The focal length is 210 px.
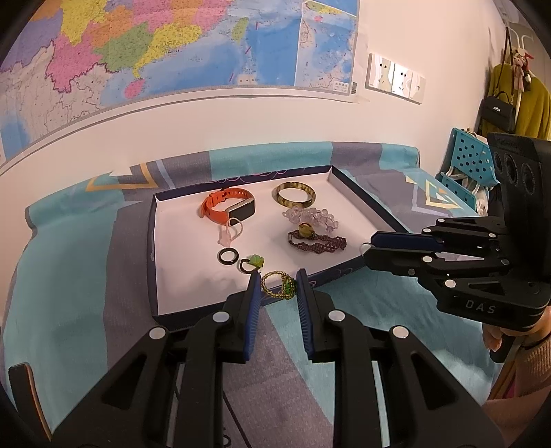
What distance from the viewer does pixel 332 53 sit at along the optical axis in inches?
11.98

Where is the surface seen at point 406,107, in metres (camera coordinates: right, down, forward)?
(0.365, -0.324, 0.448)

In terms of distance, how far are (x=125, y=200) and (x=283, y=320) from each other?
13.07 inches

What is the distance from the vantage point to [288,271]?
0.220 meters

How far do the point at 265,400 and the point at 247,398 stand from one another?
14 millimetres

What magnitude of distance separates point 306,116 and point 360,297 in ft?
1.117

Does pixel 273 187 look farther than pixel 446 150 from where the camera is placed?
No

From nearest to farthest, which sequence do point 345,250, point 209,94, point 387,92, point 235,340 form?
point 235,340
point 345,250
point 209,94
point 387,92

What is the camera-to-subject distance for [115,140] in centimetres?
25.9

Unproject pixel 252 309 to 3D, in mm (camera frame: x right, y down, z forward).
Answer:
(-11, 38, 88)

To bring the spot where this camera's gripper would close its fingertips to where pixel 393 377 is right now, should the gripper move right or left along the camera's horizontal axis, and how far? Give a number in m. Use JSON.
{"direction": "right", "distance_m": 0.040}

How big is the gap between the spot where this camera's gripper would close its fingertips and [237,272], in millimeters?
94

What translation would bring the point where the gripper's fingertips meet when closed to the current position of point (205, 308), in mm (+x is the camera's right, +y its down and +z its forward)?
(-56, 33, 21)

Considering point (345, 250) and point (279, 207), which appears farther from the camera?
point (279, 207)

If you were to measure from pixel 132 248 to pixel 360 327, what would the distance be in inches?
10.18

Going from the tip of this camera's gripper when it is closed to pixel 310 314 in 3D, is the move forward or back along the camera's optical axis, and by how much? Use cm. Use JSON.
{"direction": "back", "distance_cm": 4.9}

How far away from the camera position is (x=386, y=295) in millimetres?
201

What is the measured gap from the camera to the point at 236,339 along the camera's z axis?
0.231 feet

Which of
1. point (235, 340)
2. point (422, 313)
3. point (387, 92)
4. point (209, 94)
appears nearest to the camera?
point (235, 340)

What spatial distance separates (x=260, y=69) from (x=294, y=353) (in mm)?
396

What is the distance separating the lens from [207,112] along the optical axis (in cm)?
30.6

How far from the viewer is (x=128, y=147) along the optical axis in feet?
0.914

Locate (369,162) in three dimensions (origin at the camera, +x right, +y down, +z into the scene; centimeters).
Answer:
(23.8, -15.3, 49.3)

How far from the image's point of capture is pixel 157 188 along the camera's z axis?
1.072 feet

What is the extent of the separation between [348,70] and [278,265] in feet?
1.334

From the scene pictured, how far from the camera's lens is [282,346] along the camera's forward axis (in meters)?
0.159

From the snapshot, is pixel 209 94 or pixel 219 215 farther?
pixel 209 94
